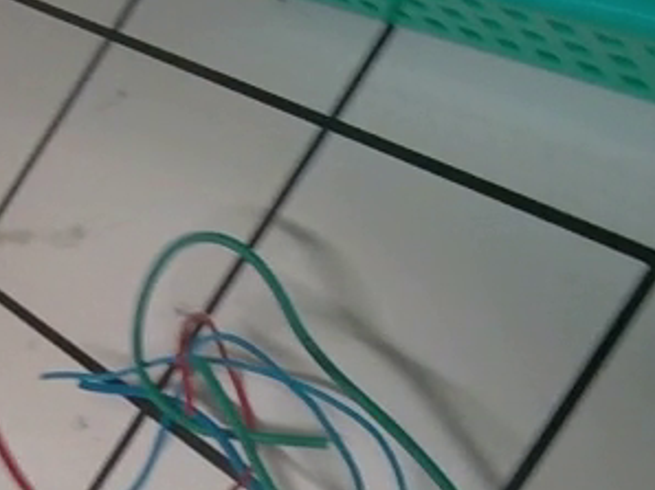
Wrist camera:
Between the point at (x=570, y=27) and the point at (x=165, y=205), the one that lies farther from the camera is the point at (x=165, y=205).
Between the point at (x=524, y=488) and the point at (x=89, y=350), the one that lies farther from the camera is the point at (x=89, y=350).
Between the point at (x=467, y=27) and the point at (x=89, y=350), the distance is 14.3 cm.
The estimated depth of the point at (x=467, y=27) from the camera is 23.2 cm.
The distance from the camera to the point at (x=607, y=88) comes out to 23.6 cm.
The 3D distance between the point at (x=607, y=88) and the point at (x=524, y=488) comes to 10.2 cm.
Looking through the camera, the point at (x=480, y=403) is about 21.9 cm away.
